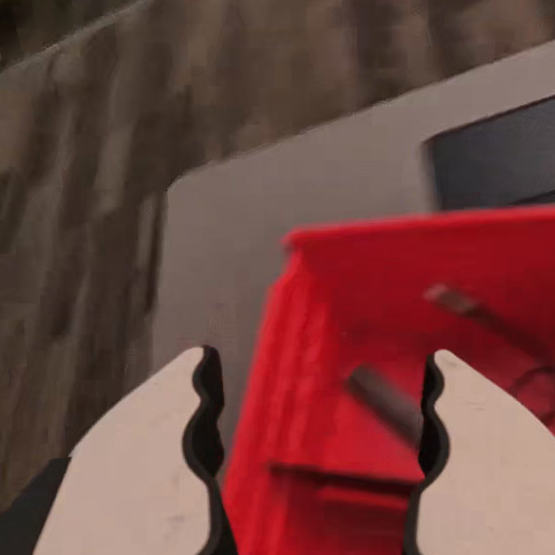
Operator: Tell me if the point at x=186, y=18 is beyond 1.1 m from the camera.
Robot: Yep
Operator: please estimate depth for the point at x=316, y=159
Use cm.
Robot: Approximately 51.1 cm.
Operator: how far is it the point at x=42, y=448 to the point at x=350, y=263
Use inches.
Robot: Roughly 57.4 in.
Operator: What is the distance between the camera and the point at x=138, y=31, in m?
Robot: Its depth is about 2.624 m.
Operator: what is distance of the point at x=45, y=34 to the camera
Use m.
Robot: The point at x=45, y=34 sits about 3.098 m away.
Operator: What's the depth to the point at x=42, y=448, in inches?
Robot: About 57.8 in.
